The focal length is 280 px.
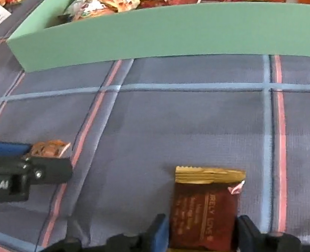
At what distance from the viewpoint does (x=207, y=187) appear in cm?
14.6

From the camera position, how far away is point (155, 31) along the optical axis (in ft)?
0.84

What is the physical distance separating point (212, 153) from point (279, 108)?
0.07 m

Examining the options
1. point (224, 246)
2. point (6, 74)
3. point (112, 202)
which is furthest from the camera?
point (6, 74)

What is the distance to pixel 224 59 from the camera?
0.833 feet

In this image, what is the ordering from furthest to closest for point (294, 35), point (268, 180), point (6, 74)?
point (6, 74) > point (294, 35) > point (268, 180)

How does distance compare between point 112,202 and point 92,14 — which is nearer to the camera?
point 112,202

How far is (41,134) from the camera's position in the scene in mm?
259

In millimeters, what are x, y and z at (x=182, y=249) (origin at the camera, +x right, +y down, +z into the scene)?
(13, 62, 130)

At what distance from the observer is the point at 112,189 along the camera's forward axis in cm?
19.8

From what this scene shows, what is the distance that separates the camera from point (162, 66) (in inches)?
10.71

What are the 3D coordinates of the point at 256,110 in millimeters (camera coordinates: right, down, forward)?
(79, -13, 207)

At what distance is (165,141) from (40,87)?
7.32 inches

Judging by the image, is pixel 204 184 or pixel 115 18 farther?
pixel 115 18

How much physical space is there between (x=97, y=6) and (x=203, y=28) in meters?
0.14

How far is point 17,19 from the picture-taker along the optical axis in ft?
1.71

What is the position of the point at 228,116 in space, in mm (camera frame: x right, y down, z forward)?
(57, -8, 211)

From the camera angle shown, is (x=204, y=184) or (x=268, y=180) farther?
(x=268, y=180)

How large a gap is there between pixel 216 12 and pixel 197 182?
0.15 m

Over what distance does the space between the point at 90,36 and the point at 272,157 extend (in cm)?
21.5

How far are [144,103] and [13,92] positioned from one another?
0.20m

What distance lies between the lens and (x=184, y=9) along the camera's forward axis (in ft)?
0.76

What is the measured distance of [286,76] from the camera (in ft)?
0.72
